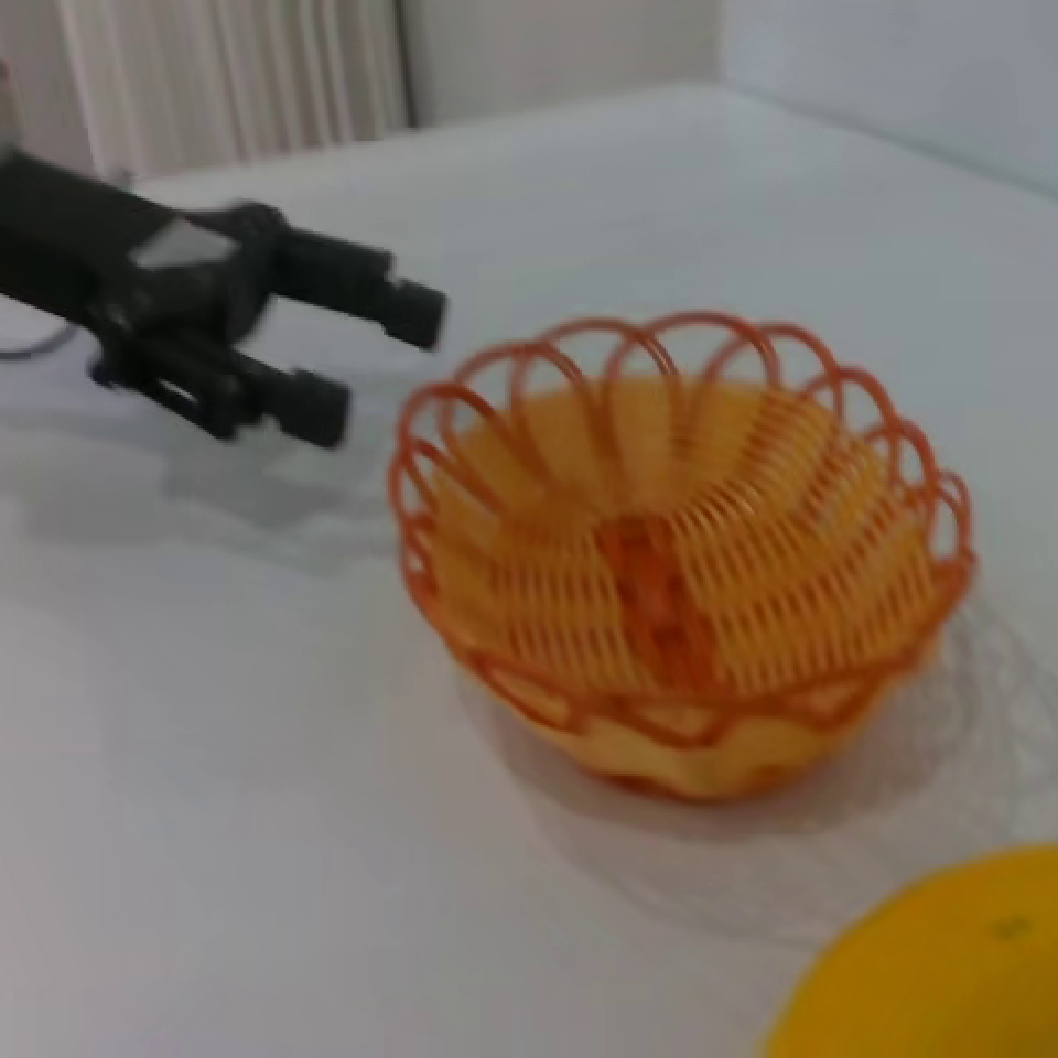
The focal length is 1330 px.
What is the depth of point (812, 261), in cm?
52.1
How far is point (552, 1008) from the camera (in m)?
0.223
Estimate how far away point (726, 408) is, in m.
0.347
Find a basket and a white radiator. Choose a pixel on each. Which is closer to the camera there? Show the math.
Basket: at (693, 571), depth ≈ 31.9 cm
White radiator: at (188, 82), depth ≈ 157.4 cm
Compare the depths: 31.9 < 157.4
Closer: basket
